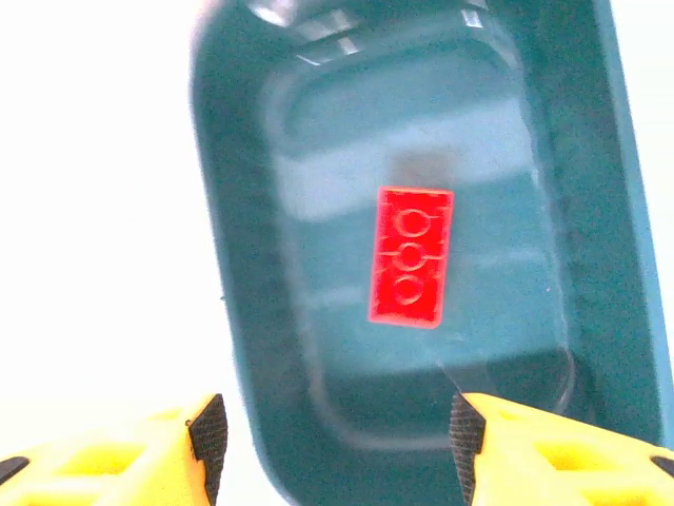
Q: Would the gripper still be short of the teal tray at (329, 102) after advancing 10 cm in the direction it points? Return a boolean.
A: true
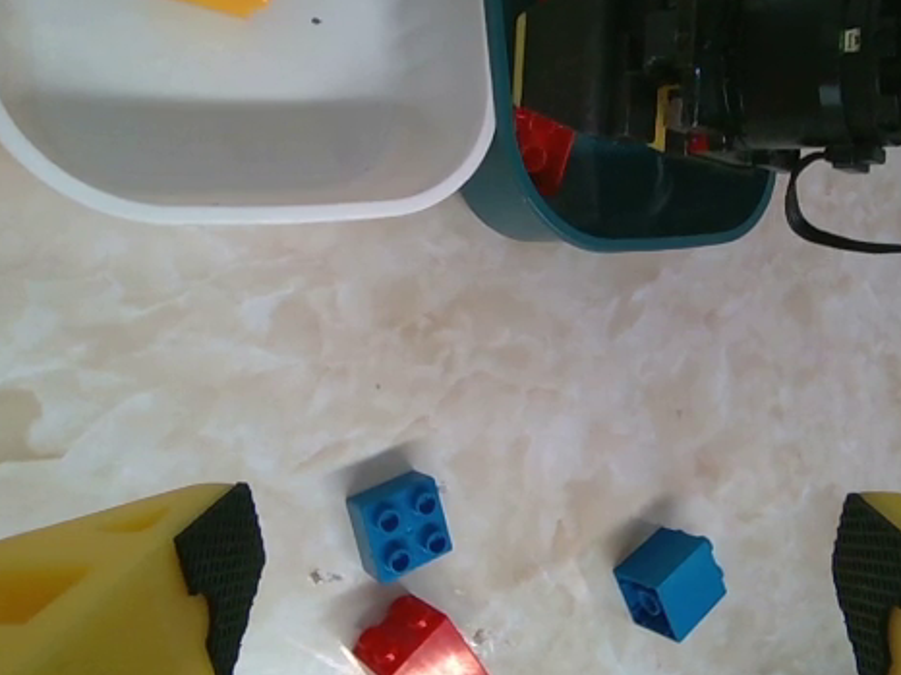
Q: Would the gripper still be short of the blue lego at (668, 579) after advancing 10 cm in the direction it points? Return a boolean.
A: true
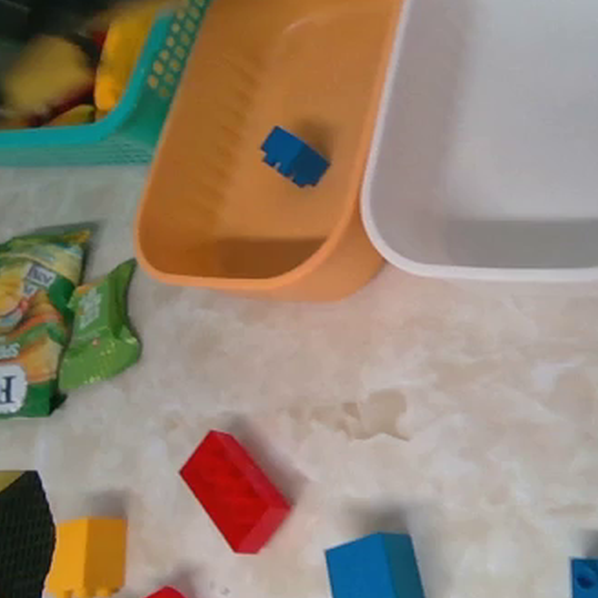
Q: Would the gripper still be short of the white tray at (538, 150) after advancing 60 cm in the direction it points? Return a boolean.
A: false
